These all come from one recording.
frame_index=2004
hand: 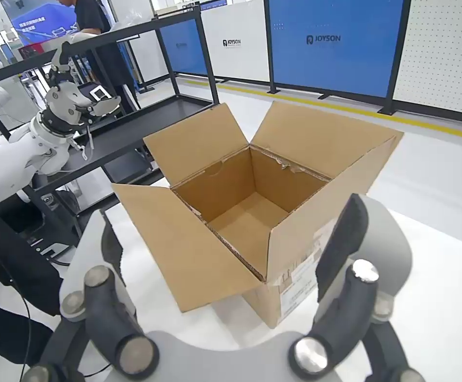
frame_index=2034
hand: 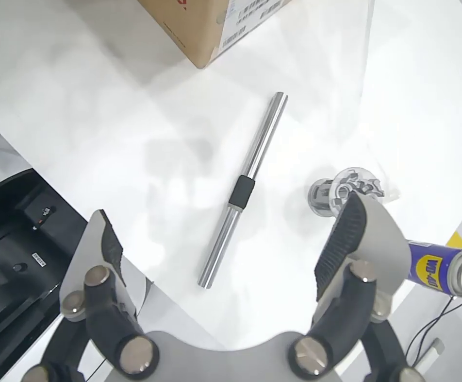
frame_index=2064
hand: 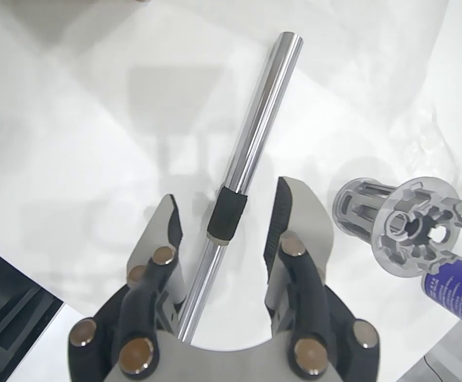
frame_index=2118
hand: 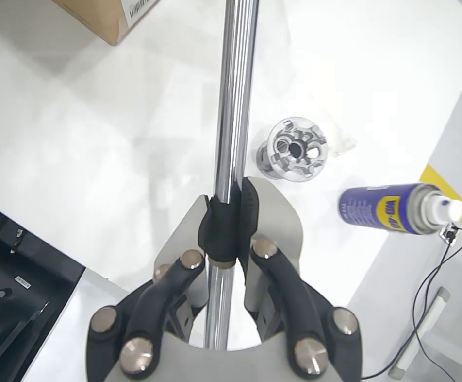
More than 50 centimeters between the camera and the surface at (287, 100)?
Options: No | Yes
No
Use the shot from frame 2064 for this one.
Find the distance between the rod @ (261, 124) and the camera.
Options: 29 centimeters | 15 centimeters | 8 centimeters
15 centimeters
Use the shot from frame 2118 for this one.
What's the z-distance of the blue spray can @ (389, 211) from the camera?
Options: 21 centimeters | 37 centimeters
21 centimeters
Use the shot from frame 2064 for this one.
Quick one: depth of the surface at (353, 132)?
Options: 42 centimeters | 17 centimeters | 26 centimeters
17 centimeters
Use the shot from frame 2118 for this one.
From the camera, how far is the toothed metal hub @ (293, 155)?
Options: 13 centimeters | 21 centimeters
21 centimeters
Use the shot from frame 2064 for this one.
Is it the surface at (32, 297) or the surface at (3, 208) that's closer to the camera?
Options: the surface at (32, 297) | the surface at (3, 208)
the surface at (3, 208)
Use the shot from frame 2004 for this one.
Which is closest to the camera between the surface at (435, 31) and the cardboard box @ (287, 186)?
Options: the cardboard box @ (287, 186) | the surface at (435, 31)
the cardboard box @ (287, 186)
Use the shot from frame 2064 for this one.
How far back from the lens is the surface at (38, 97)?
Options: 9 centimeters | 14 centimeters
14 centimeters
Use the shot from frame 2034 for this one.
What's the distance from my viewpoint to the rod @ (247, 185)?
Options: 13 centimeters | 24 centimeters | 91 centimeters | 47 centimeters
24 centimeters
